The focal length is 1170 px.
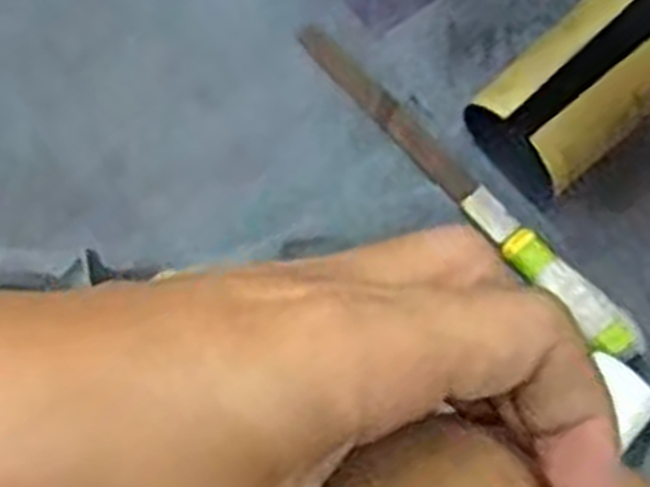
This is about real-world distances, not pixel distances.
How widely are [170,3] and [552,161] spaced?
0.942ft

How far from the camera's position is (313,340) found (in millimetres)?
205

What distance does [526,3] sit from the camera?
80.3 centimetres

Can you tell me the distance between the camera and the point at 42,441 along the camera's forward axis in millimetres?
186

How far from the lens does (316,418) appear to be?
20.1 centimetres

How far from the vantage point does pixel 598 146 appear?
74.5cm

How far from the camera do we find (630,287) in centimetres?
78.1

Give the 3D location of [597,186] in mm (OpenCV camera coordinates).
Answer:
(181, -38, 789)

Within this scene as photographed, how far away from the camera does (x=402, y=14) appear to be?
2.644ft

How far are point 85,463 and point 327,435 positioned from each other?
4.2 cm

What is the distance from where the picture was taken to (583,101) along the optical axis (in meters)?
0.72

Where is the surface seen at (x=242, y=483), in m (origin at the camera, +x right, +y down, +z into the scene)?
(-0.014, 0.040, 0.196)

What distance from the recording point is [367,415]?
0.20 m

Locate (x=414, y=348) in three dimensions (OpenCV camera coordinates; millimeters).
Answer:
(16, 19, 211)
